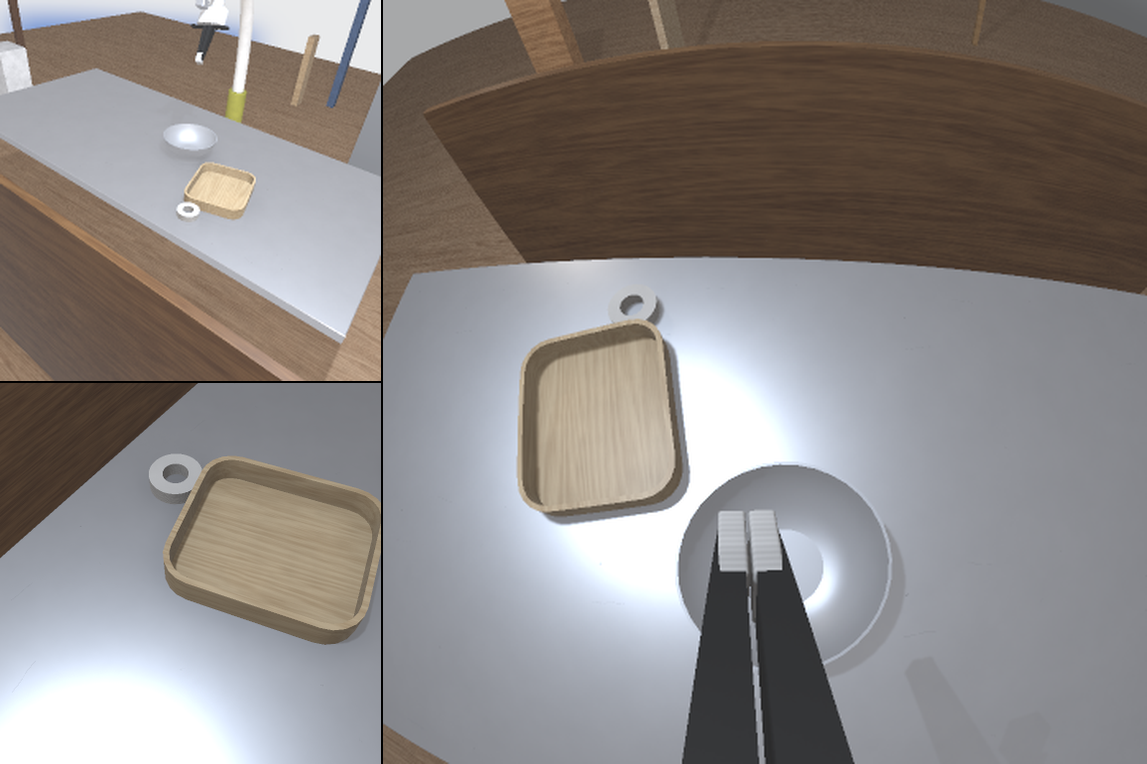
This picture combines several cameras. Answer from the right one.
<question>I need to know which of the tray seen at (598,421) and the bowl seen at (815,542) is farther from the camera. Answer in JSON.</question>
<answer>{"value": "tray"}</answer>
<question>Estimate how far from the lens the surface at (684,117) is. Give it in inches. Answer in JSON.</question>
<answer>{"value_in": 26.3}</answer>
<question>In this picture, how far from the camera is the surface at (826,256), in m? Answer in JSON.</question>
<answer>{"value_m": 0.984}</answer>
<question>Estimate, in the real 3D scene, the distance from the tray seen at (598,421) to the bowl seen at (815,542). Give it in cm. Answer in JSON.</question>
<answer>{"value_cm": 28.2}</answer>
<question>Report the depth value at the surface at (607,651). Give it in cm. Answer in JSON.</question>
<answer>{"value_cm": 40.8}</answer>
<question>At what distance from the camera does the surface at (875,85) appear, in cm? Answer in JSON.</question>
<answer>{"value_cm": 58.5}</answer>
